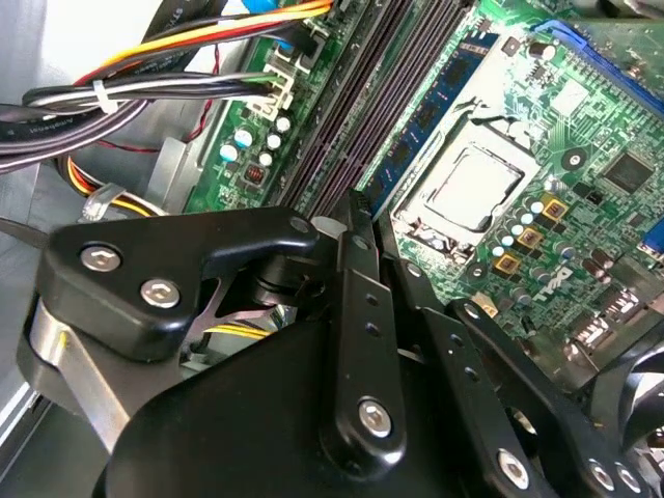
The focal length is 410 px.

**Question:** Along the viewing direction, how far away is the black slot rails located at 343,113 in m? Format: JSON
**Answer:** {"result_m": 0.18}

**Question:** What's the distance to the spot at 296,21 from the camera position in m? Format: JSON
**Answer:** {"result_m": 0.13}

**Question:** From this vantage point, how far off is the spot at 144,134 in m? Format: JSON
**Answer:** {"result_m": 0.20}

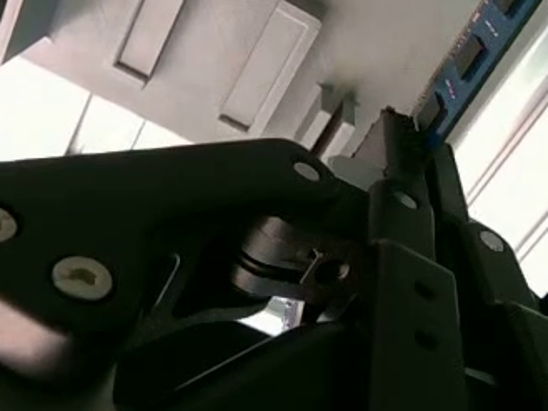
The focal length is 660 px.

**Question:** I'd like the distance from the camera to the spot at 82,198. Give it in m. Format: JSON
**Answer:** {"result_m": 0.09}

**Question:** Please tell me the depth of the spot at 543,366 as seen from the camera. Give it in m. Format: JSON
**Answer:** {"result_m": 0.09}

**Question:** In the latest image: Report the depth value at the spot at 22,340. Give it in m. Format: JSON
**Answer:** {"result_m": 0.07}

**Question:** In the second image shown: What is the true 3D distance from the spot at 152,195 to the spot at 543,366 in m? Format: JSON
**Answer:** {"result_m": 0.06}

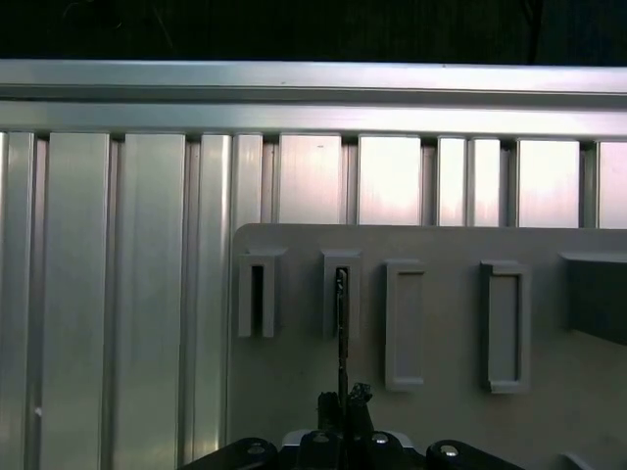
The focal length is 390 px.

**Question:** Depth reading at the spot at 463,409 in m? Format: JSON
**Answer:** {"result_m": 0.18}

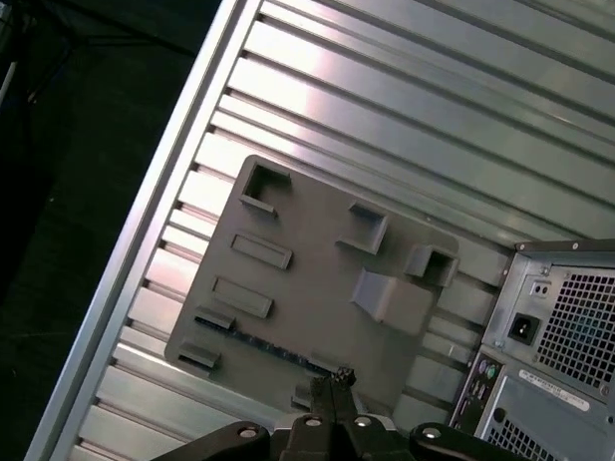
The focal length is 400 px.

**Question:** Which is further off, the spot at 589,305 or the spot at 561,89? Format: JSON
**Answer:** {"result": "spot at 561,89"}

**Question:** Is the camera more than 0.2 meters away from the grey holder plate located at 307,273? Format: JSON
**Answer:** {"result": true}

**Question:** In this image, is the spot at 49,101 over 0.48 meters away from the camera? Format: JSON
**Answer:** {"result": true}

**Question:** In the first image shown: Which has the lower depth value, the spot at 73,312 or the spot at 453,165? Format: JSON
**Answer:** {"result": "spot at 73,312"}

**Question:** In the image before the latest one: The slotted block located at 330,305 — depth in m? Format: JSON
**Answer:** {"result_m": 0.18}

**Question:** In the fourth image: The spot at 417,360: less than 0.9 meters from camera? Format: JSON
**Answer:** {"result": true}

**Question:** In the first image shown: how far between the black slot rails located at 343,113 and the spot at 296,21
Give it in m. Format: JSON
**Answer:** {"result_m": 0.05}

